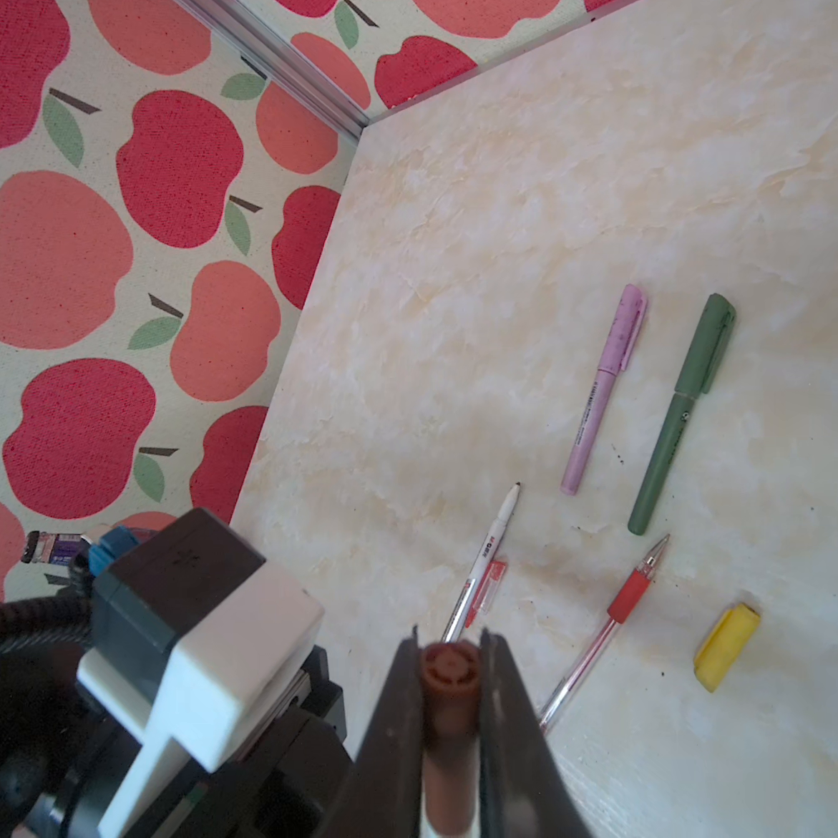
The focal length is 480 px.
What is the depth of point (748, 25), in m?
0.330
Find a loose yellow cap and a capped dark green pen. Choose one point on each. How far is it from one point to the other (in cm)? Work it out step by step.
Loose yellow cap: at (726, 647), depth ≈ 23.3 cm
Capped dark green pen: at (680, 414), depth ≈ 27.8 cm
Difference across the image ≈ 10.3 cm
Depth difference = 27.8 - 23.3 = 4.5 cm
Straight-line distance = √(difference across the image² + depth difference²) = √(10.3² + 4.5²) = 11.2 cm
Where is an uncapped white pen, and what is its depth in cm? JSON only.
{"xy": [480, 564], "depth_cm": 35.2}
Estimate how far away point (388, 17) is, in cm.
56.9
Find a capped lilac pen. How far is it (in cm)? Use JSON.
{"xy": [607, 388], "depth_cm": 31.9}
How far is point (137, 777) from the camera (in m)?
0.121
